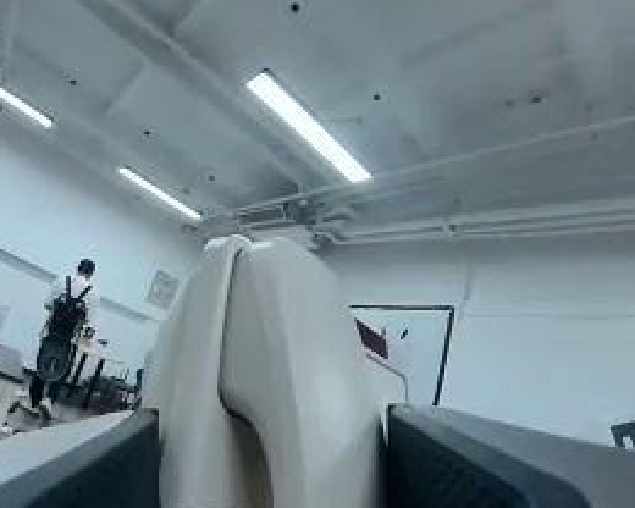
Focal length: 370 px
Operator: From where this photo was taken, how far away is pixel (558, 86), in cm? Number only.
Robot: 275.4
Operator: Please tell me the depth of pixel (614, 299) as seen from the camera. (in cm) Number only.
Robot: 268.6
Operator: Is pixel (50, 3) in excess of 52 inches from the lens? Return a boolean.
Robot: True
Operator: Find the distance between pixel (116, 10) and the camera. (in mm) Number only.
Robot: 2613
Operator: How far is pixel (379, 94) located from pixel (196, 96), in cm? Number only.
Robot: 179.5
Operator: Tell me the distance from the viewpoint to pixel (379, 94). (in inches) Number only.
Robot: 130.9
